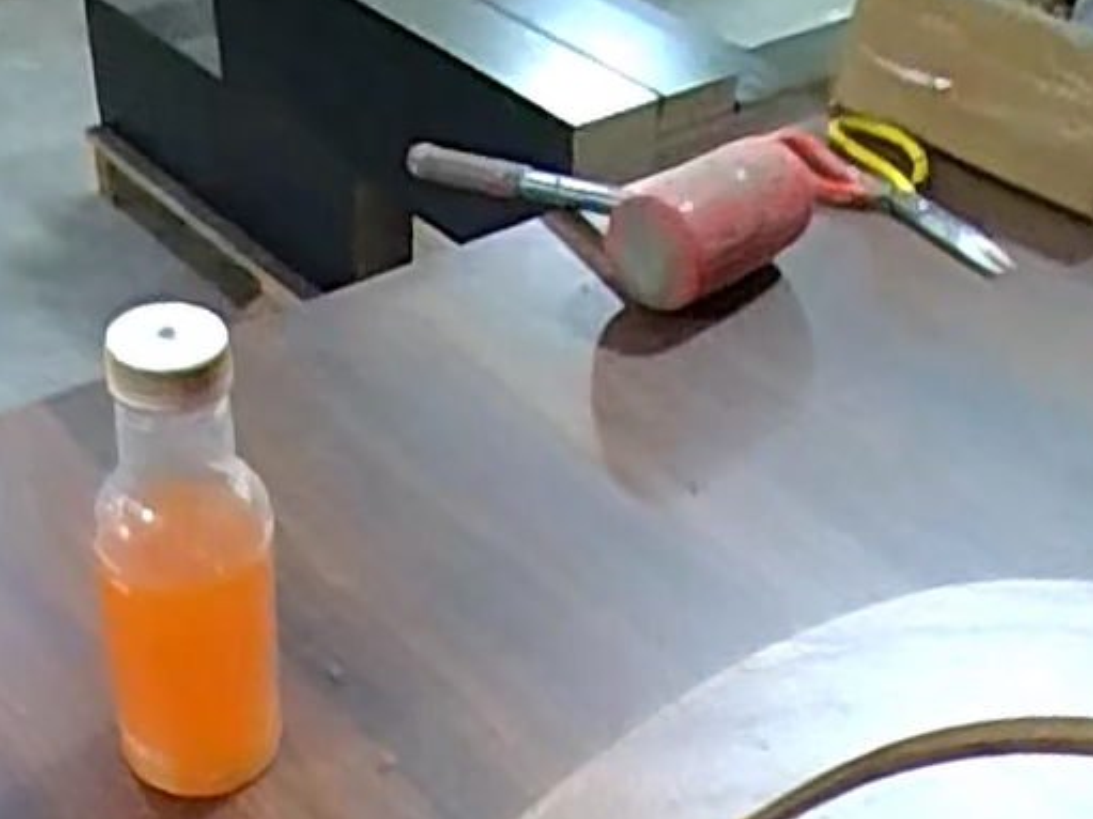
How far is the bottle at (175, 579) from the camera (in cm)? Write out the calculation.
Edge pixels: (172, 300), (188, 799)
Actual size ≈ 18.8 cm
Apparent size = √((188 − 172)² + (799 − 300)²) = 499 px
Focal length ≈ 1440 px
Depth = focal length × actual size / apparent size = 1440 × 18.8 / 499 = 54.3 cm
